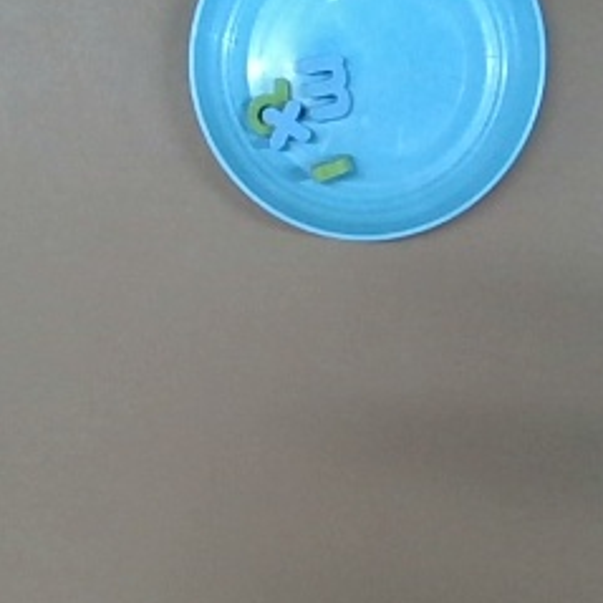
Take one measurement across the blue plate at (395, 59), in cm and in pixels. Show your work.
Actual size ≈ 20.1 cm
Opposite edges: (190, 59), (546, 59)
Size in the image = 546 - 190 = 356 px
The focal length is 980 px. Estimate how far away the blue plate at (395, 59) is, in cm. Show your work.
Depth = focal length × actual size / size in the image = 980 × 20.1 / 356 = 55.3 cm
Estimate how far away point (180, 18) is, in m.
0.570
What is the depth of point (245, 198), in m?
0.587
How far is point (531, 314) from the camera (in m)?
0.595
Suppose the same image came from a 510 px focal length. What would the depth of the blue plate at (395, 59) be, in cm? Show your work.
Depth = focal length × actual size / size in the image = 510 × 20.1 / 356 = 28.8 cm
